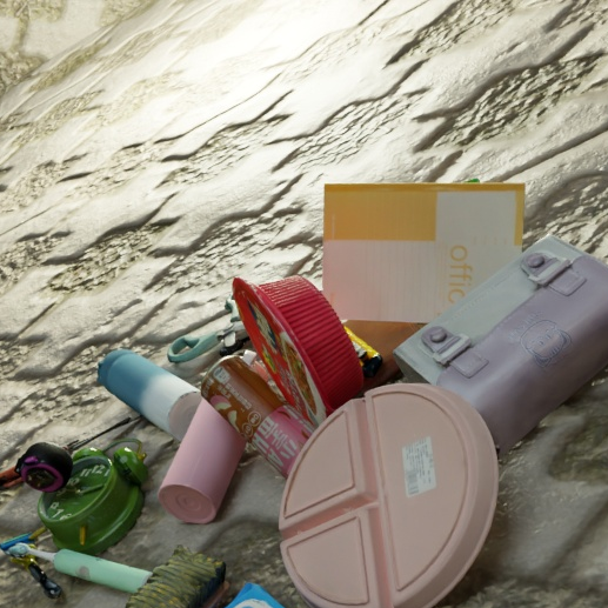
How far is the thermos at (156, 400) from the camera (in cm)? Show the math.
Edges: (102, 359), (191, 421)
Physical size across the line of sight ≈ 13.2 cm
Size in pixels = sqrt((191 - 102)^2 + (421 - 359)^2) = 108 px
Focal length ≈ 1080 px
Distance from the camera = focal length * physical size / size in pixels = 1080 * 13.2 / 108 = 132.0 cm
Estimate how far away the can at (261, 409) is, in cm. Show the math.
Edges: (212, 366), (297, 455)
Physical size across the line of sight ≈ 12.5 cm
Size in pixels = sqrt((297 - 212)^2 + (455 - 366)^2) = 123 px
Distance from the camera = focal length * physical size / size in pixels = 1080 * 12.5 / 123 = 109.8 cm
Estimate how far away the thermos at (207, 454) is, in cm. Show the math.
Edges: (222, 415), (176, 518)
Physical size across the line of sight ≈ 12.2 cm
Size in pixels = sqrt((222 - 176)^2 + (518 - 415)^2) = 113 px
Distance from the camera = focal length * physical size / size in pixels = 1080 * 12.2 / 113 = 116.6 cm
